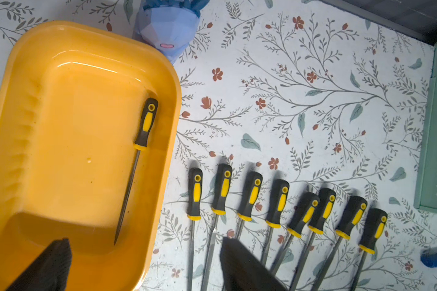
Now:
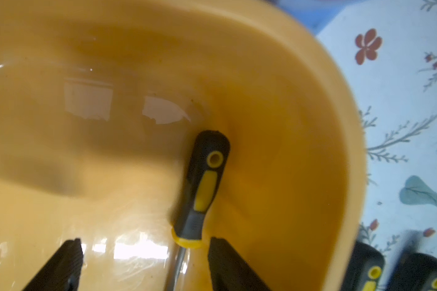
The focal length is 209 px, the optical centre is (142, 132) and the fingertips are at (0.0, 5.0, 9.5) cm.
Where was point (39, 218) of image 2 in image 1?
[71, 132]
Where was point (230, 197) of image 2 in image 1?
[158, 126]
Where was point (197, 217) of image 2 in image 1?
[144, 134]
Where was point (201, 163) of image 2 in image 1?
[146, 109]
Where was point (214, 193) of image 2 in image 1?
[151, 123]
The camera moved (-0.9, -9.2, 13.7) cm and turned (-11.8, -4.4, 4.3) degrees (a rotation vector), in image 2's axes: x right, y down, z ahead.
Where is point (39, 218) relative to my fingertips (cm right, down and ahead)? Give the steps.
In image 1: (71, 132)
Lens distortion: small
With the camera's turn undone = (71, 132) rotated by (11.8, 4.4, -4.3) degrees = (86, 94)
Shift in y = 94 - 218 = -124 px
Pixels from centre = 94 - 132 = -38 px
Depth = (focal length * move down - pixels from centre * move ahead) / shift = (209 * (-9.2) - (-38) * 13.7) / (-124) = (-1922.8 - (-520.6)) / (-124) = -1402.2 / (-124) = 11.3 cm
Right of the camera: about -5.6 cm
Down from the camera: about 4.4 cm
From the fingertips = (right, down, depth) - fingertips = (-5.6, 4.4, 11.3) - (0.0, 5.0, 9.5) = (-5.6, -0.6, 1.8) cm
Between the fingers? no
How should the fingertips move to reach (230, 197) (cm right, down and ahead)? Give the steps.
In image 1: (158, 126)
Lens distortion: small
With the camera's turn undone = (158, 126) rotated by (11.8, 4.4, -4.3) degrees = (173, 80)
Shift in y = 80 - 197 = -117 px
Pixels from centre = 80 - 132 = -52 px
Depth = (focal length * move down - pixels from centre * move ahead) / shift = (209 * (-9.2) - (-52) * 13.7) / (-117) = (-1922.8 - (-712.4)) / (-117) = -1210.4 / (-117) = 10.3 cm
Right of the camera: about 4.4 cm
Down from the camera: about 3.0 cm
From the fingertips = (right, down, depth) - fingertips = (4.4, 3.0, 10.3) - (0.0, 5.0, 9.5) = (4.4, -2.0, 0.8) cm
Between the fingers? no
